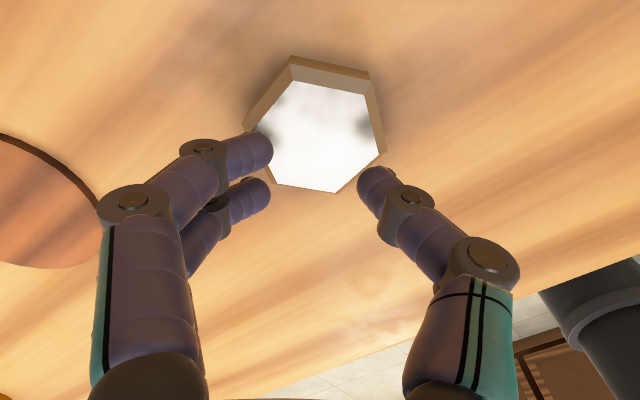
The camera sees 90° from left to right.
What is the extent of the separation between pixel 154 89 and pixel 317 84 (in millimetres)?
58

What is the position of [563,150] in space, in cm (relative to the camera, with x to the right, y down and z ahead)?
(9.6, -2.0, 12.8)

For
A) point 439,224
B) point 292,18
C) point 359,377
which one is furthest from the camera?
point 359,377

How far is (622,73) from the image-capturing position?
11.0cm

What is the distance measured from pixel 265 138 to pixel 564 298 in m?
0.523

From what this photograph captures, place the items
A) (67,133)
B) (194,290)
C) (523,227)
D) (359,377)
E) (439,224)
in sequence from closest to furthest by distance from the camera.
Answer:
(439,224), (67,133), (523,227), (194,290), (359,377)

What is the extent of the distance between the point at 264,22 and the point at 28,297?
0.202 metres

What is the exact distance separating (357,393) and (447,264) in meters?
2.593

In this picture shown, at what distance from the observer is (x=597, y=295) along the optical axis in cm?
41.0

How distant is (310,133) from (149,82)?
0.058 meters

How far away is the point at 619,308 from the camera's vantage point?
395 millimetres

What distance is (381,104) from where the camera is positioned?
11.6 cm

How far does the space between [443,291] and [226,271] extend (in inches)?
5.24

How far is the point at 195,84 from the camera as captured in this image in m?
0.111

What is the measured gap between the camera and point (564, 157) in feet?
0.425

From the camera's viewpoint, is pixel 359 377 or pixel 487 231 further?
pixel 359 377

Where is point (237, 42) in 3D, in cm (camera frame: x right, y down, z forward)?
(-2.6, -5.0, 10.3)

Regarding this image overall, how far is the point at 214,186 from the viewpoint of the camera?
0.073m

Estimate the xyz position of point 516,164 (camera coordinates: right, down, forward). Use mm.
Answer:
(80, -14, 131)

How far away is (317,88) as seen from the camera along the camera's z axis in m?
0.098

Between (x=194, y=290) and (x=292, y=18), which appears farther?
(x=194, y=290)

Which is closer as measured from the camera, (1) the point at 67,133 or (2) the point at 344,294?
(1) the point at 67,133

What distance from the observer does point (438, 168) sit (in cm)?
13.2
